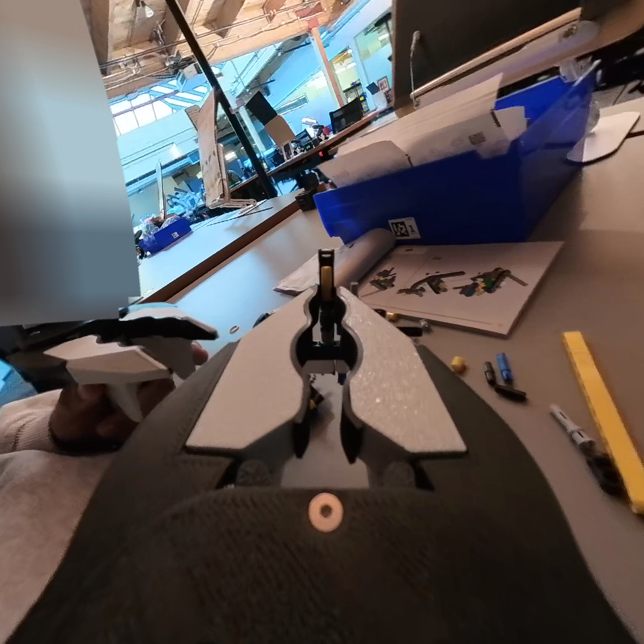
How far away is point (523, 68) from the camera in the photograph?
0.310 m

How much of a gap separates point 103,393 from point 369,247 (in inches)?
12.18

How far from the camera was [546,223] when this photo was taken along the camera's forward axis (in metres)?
0.287

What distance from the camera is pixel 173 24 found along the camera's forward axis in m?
4.521

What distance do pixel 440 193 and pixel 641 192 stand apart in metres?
0.178

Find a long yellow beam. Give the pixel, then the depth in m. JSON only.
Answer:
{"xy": [609, 416], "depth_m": 0.136}

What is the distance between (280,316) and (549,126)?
31.5cm

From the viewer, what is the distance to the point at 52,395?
294 millimetres

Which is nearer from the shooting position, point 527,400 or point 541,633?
point 541,633

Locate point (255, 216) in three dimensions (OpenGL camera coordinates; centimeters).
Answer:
(-25.6, 40.8, -110.1)

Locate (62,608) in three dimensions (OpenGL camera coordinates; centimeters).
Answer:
(-3.8, -4.2, -4.5)

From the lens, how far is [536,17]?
292 mm

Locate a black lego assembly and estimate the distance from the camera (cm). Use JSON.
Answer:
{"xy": [325, 275], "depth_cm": 13.6}

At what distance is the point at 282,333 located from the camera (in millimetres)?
99

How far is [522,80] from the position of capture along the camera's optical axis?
326mm

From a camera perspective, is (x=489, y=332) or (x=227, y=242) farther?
(x=227, y=242)

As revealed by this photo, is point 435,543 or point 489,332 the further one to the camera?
point 489,332

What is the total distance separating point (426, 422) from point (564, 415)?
12.8 centimetres

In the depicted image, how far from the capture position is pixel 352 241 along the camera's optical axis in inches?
17.86
